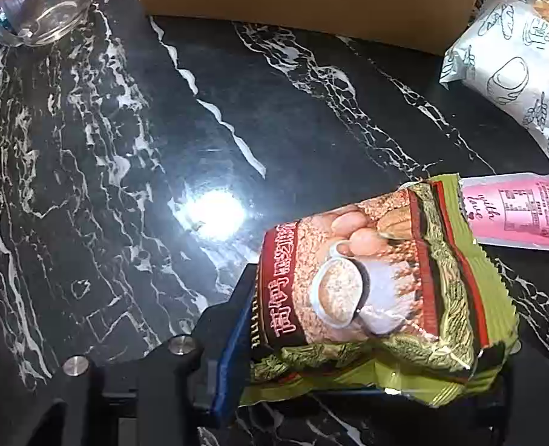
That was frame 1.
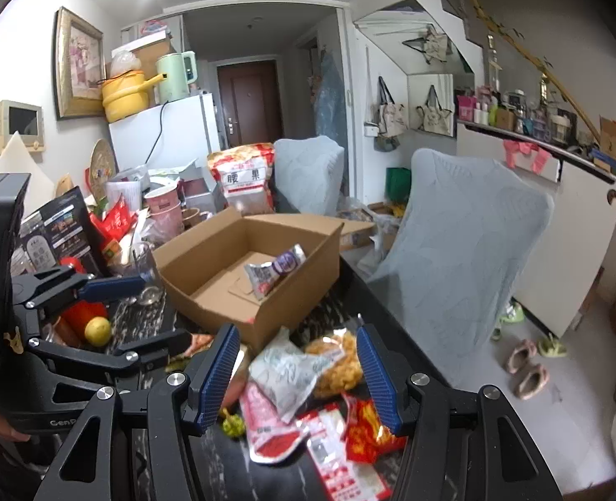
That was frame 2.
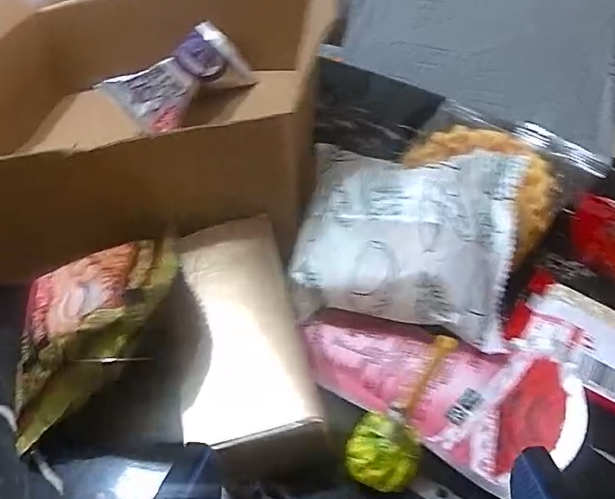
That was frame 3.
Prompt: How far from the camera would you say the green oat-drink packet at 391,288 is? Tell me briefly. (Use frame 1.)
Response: 80 mm from the camera.

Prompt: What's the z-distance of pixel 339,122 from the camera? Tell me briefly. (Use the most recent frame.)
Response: Roughly 361 mm.

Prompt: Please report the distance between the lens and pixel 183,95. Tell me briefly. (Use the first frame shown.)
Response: Somewhere near 201 mm.

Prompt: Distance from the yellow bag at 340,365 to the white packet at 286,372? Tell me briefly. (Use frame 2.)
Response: About 66 mm apart.

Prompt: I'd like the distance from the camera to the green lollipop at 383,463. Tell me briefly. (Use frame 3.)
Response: Close to 160 mm.

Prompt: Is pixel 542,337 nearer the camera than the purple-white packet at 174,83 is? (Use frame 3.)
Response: yes

